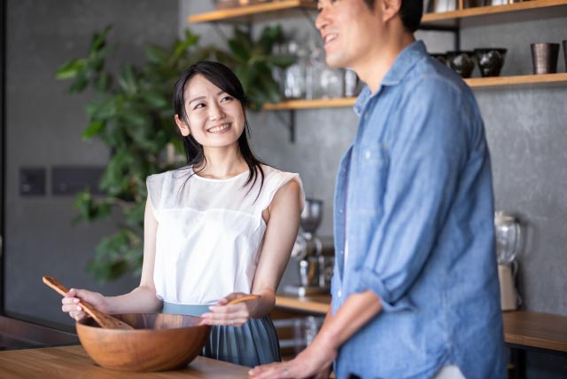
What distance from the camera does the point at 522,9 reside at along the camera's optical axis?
3355 mm

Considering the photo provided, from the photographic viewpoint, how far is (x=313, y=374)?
172 cm

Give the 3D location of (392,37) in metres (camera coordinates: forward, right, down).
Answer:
(1.78, 0.21, -0.29)

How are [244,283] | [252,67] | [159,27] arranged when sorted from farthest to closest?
[159,27] → [252,67] → [244,283]

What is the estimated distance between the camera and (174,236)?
2.34m

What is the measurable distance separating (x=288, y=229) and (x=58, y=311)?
3008mm

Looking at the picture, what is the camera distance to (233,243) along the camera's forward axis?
2.29m

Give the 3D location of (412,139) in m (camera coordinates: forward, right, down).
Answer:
(1.63, 0.23, -0.09)

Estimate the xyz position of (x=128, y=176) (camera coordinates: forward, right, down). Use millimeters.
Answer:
(4824, -815, -70)

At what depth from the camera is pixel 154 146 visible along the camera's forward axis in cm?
463

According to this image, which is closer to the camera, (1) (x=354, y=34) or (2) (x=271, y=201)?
(1) (x=354, y=34)

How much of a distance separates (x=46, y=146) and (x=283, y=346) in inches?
68.5

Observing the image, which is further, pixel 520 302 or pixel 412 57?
pixel 520 302

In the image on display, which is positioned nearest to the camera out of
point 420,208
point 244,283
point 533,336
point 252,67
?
point 420,208

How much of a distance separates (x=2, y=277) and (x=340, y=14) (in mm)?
3554

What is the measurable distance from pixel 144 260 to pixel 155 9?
3.21m

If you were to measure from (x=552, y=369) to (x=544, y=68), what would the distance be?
1075 millimetres

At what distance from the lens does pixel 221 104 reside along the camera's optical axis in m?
2.37

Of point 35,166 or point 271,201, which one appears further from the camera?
point 35,166

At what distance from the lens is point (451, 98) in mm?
1646

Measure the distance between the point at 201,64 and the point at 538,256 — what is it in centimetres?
179

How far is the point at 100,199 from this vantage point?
4980mm

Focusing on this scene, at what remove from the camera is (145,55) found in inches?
211
